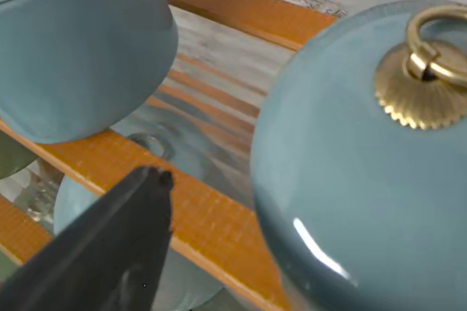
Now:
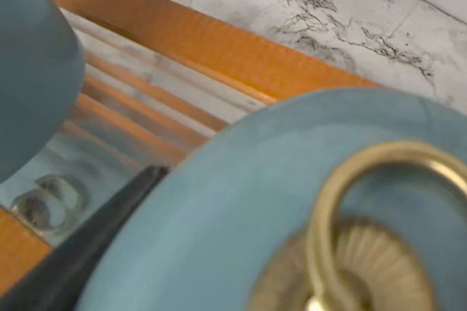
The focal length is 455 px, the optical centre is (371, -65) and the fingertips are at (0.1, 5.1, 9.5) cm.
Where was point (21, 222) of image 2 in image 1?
[140, 147]
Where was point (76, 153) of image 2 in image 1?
[156, 117]
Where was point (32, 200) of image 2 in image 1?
[140, 139]
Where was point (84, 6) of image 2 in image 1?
out of view
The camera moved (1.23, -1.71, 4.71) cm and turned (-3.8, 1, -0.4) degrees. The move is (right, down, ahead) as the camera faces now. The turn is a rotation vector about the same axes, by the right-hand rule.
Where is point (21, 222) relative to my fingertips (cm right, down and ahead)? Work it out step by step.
Same point in image 1: (140, 147)
Lens distortion: small
With the camera's turn undone = (140, 147) rotated by (3.8, -1, 0.4) degrees = (135, 111)
Shift in x = 135 - 21 = 114 px
Pixels from centre = 135 - 371 = -236 px
Depth = (focal length * move right - pixels from centre * move ahead) / shift = (455 * 1.23 - (-236) * 4.71) / 114 = (559.65 - (-1111.56)) / 114 = 1671.21 / 114 = 14.7 cm
Right of the camera: about -11.4 cm
Down from the camera: about 8.7 cm
Offset = (right, down, depth) - fingertips = (-11.4, 8.7, 14.7) - (0.1, 5.1, 9.5) = (-11.5, 3.6, 5.2) cm
Between the fingers? no
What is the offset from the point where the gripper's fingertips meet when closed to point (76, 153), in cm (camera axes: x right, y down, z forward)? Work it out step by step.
Same point in image 1: (156, 117)
Lens distortion: small
With the camera's turn undone = (156, 117) rotated by (3.8, -1, 0.4) degrees = (150, 83)
Shift in x = 150 - 76 = 74 px
Pixels from centre = 150 - 371 = -221 px
Depth = (focal length * move right - pixels from centre * move ahead) / shift = (455 * 1.23 - (-221) * 4.71) / 74 = (559.65 - (-1040.91)) / 74 = 1600.56 / 74 = 21.6 cm
Right of the camera: about -14.1 cm
Down from the camera: about 9.7 cm
Offset = (right, down, depth) - fingertips = (-14.1, 9.7, 21.6) - (0.1, 5.1, 9.5) = (-14.2, 4.6, 12.1) cm
Between the fingers? no
